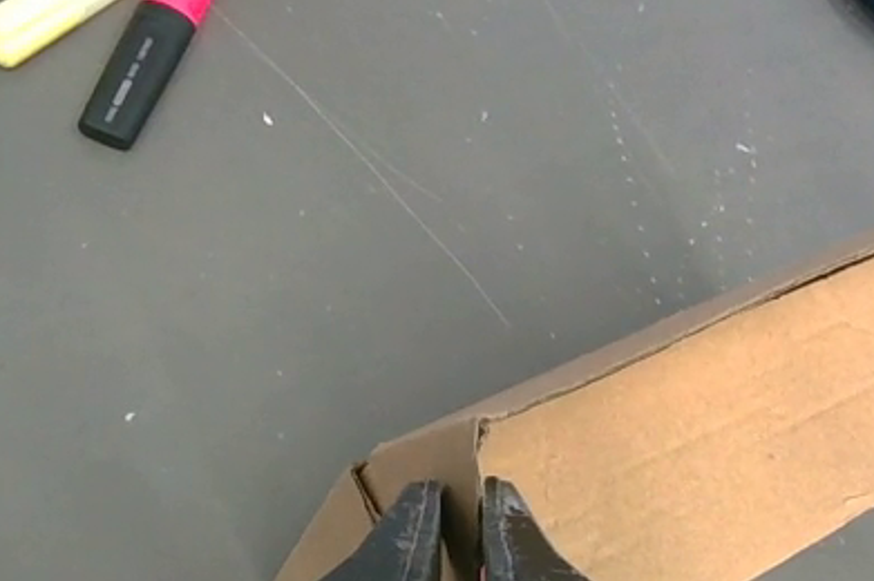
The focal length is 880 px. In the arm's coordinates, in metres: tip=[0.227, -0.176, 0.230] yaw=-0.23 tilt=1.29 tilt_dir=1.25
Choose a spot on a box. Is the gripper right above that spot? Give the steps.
Box: at (698, 450)
Going straight down, the gripper lands at: (459, 503)
Error right in the picture ~ 0.069 m
Error up in the picture ~ 0.027 m
Picture right, in the arm's axes = (cos(yaw), sin(yaw)) = (cos(-0.23), sin(-0.23)) = (0.974, -0.228)
Picture up, in the arm's axes = (-sin(yaw), cos(yaw)) = (0.228, 0.974)
Move = error right * picture right + error up * picture up = 0.069 * (0.974, -0.228) + 0.027 * (0.228, 0.974) = (0.073, 0.011) m
New position = tip + move = (0.227, -0.176) + (0.073, 0.011) = (0.300, -0.165) m
Distance to move = sqrt(0.073**2 + 0.011**2) = 0.074 m
Lined up (within 0.02 m)? 0.074 >= 0.02, so no
